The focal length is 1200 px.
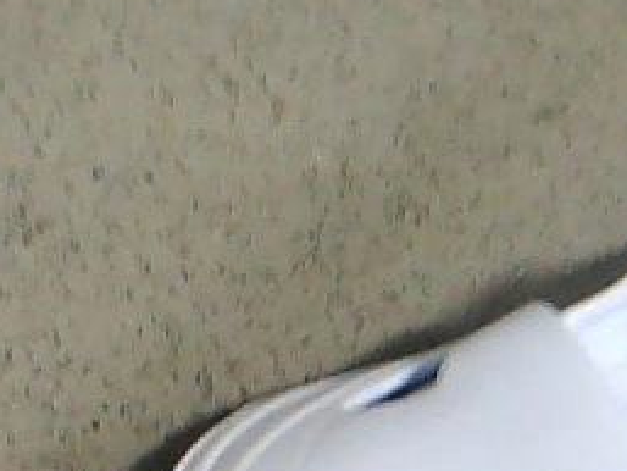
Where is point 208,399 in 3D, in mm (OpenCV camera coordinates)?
(-25, 39, 285)

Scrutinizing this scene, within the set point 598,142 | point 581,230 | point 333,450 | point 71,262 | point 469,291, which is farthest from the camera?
point 598,142

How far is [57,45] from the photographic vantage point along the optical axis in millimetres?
312

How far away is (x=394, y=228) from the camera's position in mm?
344

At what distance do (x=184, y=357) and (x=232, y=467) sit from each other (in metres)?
0.049

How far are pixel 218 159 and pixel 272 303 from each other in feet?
0.141

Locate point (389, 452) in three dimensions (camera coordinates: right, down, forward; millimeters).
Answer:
(15, 44, 247)

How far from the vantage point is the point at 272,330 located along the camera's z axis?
0.304 m

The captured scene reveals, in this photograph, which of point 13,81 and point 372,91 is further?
point 372,91

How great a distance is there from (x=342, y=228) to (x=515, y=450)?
98 mm

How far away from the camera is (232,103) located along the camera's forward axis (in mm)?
335

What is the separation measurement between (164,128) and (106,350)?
69 millimetres

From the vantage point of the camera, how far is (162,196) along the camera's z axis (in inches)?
12.05

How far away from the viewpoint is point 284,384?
0.299 m

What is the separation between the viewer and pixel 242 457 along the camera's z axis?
245 mm

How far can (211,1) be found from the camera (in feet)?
1.146

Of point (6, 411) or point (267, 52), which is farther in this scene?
point (267, 52)

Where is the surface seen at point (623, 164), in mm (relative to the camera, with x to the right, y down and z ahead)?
(106, -24, 415)

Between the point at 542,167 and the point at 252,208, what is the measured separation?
11.7 cm

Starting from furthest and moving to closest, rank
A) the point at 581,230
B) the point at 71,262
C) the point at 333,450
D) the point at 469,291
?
the point at 581,230 > the point at 469,291 > the point at 71,262 > the point at 333,450

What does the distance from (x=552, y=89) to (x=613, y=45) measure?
4.6cm

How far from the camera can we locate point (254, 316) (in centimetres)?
30.4

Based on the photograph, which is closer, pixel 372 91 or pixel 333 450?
pixel 333 450
